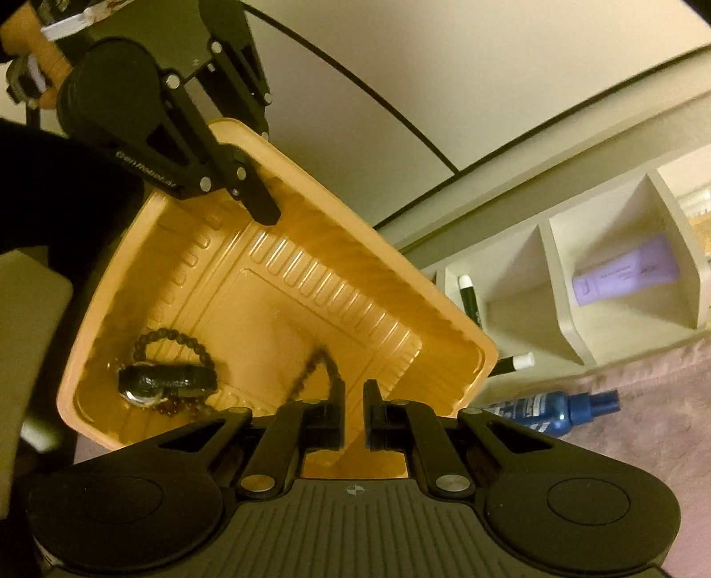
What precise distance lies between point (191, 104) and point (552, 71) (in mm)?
448

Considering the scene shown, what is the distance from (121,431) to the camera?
182 millimetres

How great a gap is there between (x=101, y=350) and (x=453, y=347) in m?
0.263

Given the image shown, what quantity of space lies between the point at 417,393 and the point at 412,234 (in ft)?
1.088

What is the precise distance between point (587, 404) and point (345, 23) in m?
0.505

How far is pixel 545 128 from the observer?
377 millimetres

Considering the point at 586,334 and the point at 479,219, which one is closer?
the point at 586,334

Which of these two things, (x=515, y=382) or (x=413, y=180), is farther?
(x=413, y=180)

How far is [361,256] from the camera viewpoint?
22.0 centimetres

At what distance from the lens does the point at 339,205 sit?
0.192 metres

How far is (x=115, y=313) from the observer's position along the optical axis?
158 millimetres

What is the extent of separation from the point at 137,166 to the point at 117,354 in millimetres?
145

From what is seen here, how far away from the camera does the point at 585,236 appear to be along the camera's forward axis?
27.3 centimetres

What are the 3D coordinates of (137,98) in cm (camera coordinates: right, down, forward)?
(-7.4, -7.3, 8.1)

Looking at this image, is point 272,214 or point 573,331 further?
point 573,331

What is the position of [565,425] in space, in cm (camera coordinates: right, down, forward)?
(17.6, 9.5, 22.0)

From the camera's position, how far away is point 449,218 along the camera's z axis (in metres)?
0.494

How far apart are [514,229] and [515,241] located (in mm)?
13

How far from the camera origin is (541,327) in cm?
32.9

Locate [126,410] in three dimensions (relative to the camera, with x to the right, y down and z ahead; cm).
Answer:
(-15.9, 7.2, 19.1)

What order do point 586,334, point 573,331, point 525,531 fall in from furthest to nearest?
point 586,334
point 573,331
point 525,531

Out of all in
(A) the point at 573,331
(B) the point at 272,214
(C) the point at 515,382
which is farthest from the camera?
(C) the point at 515,382

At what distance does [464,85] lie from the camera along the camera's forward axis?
360mm
